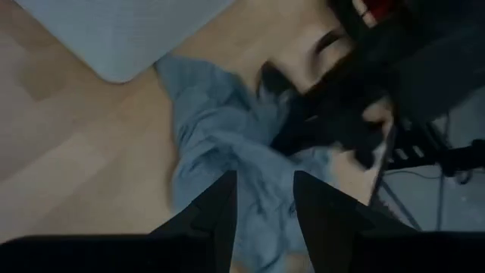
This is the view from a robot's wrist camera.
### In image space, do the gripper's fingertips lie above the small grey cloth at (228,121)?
No.

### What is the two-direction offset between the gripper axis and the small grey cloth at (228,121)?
31 millimeters to the left; 33 millimeters down.

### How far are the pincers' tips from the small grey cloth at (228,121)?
217 millimeters.

